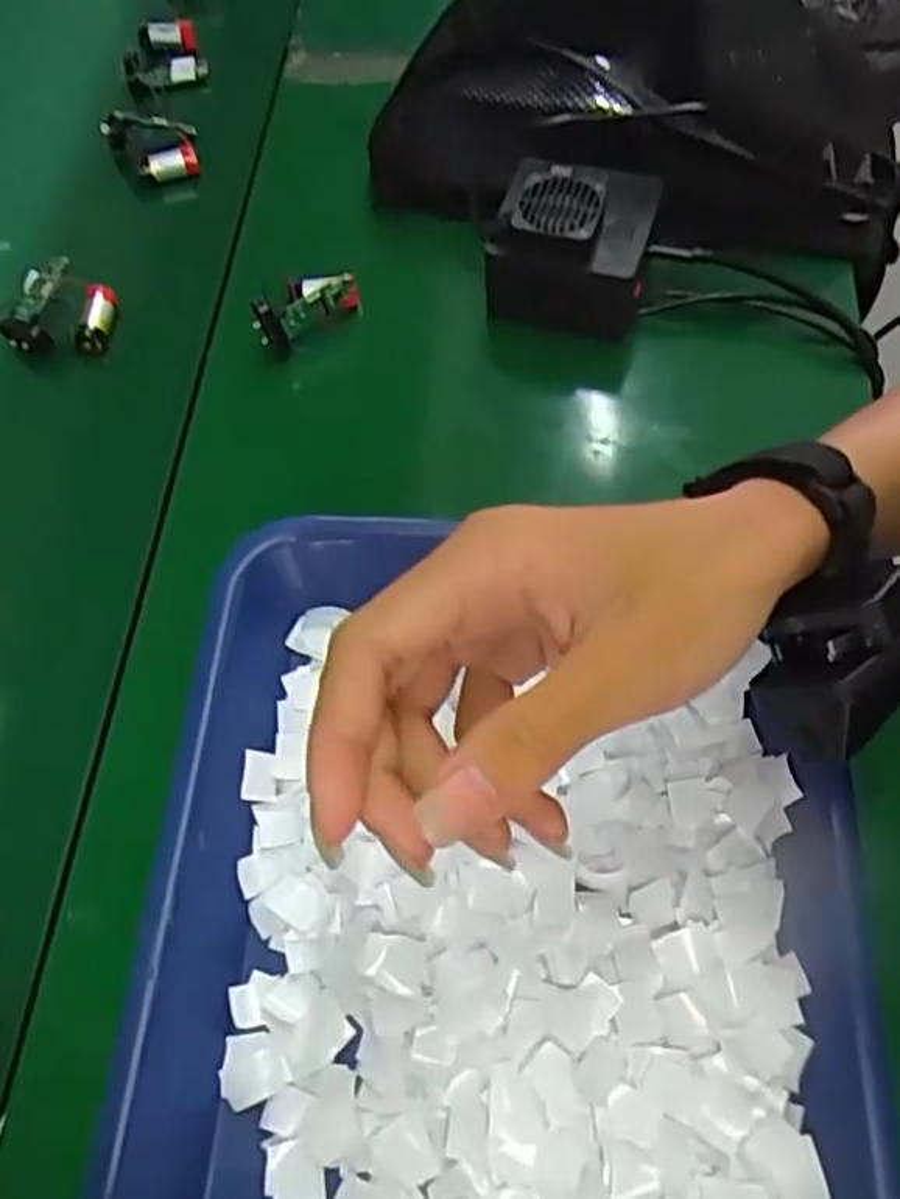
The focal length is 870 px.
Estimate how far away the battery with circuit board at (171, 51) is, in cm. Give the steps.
Endpoints: (123, 66), (208, 66)
Real span ≈ 5.5 cm
Span in the image = 208 - 123 = 85 px
Distance = focal length · real span / span in the image = 870 · 5.5 / 85 = 56.3 cm
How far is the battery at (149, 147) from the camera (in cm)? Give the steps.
Endpoints: (99, 132), (196, 146)
Real span ≈ 5.9 cm
Span in the image = √((196 - 99)² + (146 - 132)²) = 98 px
Distance = focal length · real span / span in the image = 870 · 5.9 / 98 = 52.4 cm
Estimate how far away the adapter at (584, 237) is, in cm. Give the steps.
Endpoints: (585, 165), (552, 330)
Real span ≈ 8.6 cm
Span in the image = √((585 - 552)² + (330 - 165)²) = 168 px
Distance = focal length · real span / span in the image = 870 · 8.6 / 168 = 44.5 cm
